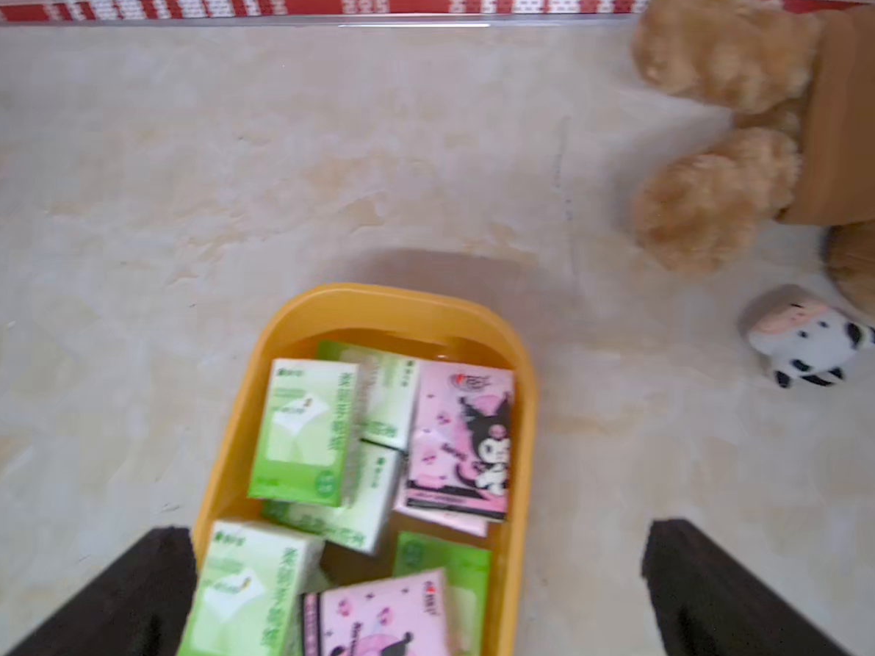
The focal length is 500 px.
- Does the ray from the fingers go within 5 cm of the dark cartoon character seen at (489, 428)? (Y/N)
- N
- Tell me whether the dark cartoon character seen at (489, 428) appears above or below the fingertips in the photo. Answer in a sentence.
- In the photo, the dark cartoon character seen at (489, 428) is above the fingertips.
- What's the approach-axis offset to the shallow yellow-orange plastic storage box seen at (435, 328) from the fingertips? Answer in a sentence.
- It's 20.6 cm.
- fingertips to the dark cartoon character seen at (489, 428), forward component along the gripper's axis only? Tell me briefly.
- 14.6 cm ahead.
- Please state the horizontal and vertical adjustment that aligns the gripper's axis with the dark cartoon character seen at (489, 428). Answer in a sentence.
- Aligning the claw with the dark cartoon character seen at (489, 428) in the gripper's frame takes 4.1 cm to the right and 9.8 cm down.
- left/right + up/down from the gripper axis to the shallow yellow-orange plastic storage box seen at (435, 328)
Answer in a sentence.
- The gripper should go 1.3 cm to the right and 7.5 cm down.
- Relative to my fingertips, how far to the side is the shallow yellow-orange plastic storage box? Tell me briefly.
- 1.3 cm to the right, approximately.
